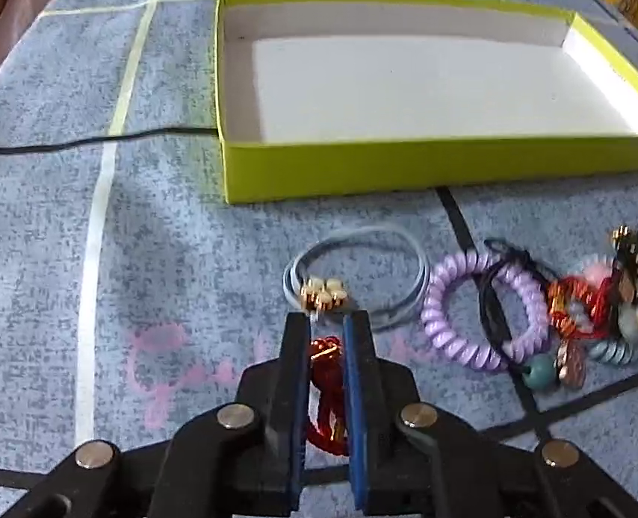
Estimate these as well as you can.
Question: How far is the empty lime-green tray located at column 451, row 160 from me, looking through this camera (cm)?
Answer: 19.0 cm

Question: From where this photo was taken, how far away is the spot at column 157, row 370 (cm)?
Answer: 14.9 cm

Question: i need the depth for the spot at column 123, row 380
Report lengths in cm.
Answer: 14.5 cm

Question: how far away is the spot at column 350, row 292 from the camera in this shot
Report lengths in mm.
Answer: 175 mm

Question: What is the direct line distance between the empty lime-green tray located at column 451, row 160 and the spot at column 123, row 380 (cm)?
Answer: 15.7 cm

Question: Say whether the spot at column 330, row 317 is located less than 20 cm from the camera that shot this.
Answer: yes

